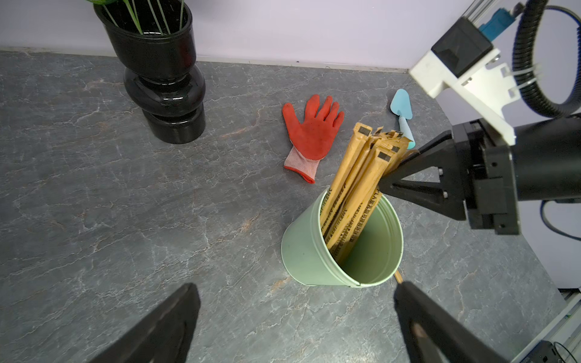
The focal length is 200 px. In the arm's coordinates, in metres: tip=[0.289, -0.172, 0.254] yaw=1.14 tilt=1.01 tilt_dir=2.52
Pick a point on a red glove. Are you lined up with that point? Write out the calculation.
Red glove: pixel (311, 135)
Spot straight below the gripper: (244, 298)
Gap right in the picture ~ 0.109 m
Gap up in the picture ~ 0.290 m
Picture right, in the arm's axes = (cos(yaw), sin(yaw)) = (cos(1.14), sin(1.14)) = (0.418, 0.909)
Picture up, in the arm's axes = (-sin(yaw), cos(yaw)) = (-0.909, 0.418)
Move = gap right * picture right + gap up * picture up = 0.109 * (0.418, 0.909) + 0.290 * (-0.909, 0.418) = (-0.218, 0.220) m
New position = tip + move = (0.289, -0.172) + (-0.218, 0.220) = (0.071, 0.048) m
Distance to move = sqrt((-0.218)**2 + 0.220**2) = 0.310 m
Lined up (within 0.02 m)? 0.310 >= 0.02, so no
